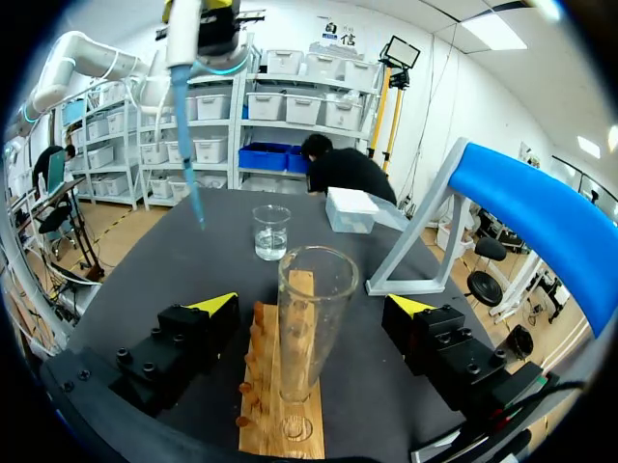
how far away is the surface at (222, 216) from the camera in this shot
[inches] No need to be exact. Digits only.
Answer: 19
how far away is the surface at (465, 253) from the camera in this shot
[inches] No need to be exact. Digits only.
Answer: 77
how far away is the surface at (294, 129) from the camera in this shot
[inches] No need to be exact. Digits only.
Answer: 80
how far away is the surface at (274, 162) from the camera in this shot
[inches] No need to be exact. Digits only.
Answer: 63
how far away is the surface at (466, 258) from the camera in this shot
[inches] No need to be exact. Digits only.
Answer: 74
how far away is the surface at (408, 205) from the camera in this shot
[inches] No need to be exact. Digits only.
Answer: 97
